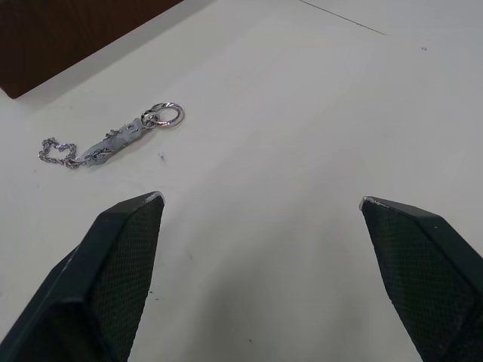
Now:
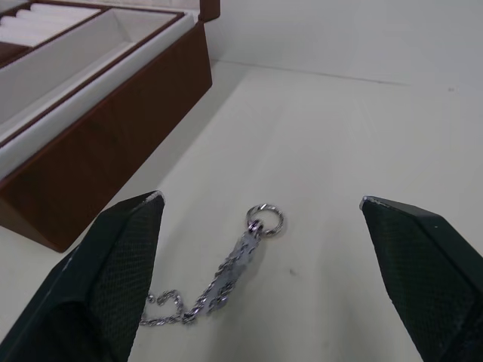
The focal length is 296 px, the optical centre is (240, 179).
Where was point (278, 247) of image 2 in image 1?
[161, 137]
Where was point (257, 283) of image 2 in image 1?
[131, 156]
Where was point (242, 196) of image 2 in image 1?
[160, 93]
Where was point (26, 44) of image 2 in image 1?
out of view
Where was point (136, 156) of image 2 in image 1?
[95, 40]
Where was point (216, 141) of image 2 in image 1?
[169, 44]
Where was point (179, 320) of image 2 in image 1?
[66, 163]
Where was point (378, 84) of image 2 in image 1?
[352, 24]
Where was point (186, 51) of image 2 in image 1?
out of view
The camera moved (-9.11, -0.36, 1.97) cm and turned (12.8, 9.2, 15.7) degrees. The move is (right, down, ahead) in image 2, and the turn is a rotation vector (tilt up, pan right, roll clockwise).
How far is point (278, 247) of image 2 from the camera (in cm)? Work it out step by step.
Same point in image 1: (161, 137)
Lens distortion: small
Without the rotation = (161, 137) rotated by (-12.8, -9.2, -15.7) degrees = (108, 233)
Parallax in x = 108 - 278 = -170 px
Pixels from centre = 108 - 240 = -132 px
Depth = (focal length * move right - pixels from centre * move ahead) / parallax = (296 * (-9.11) - (-132) * 1.97) / (-170) = (-2696.56 - (-260.04)) / (-170) = -2436.52 / (-170) = 14.3 cm
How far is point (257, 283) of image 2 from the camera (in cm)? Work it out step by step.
Same point in image 1: (131, 156)
Lens distortion: small
Without the rotation = (131, 156) rotated by (-12.8, -9.2, -15.7) degrees = (78, 263)
Parallax in x = 78 - 257 = -179 px
Pixels from centre = 78 - 240 = -162 px
Depth = (focal length * move right - pixels from centre * move ahead) / parallax = (296 * (-9.11) - (-162) * 1.97) / (-179) = (-2696.56 - (-319.14)) / (-179) = -2377.42 / (-179) = 13.3 cm
